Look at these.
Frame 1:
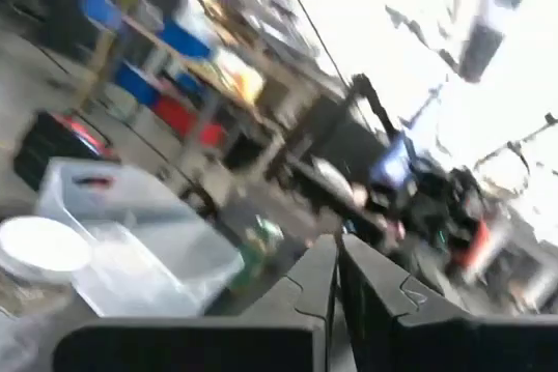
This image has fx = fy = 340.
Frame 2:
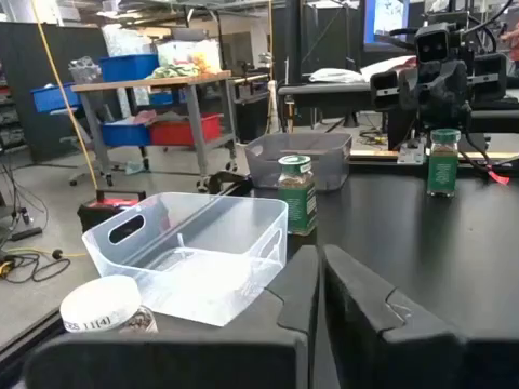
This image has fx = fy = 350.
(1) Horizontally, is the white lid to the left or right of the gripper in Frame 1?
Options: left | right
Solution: left
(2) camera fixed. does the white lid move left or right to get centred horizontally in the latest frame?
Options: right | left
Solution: right
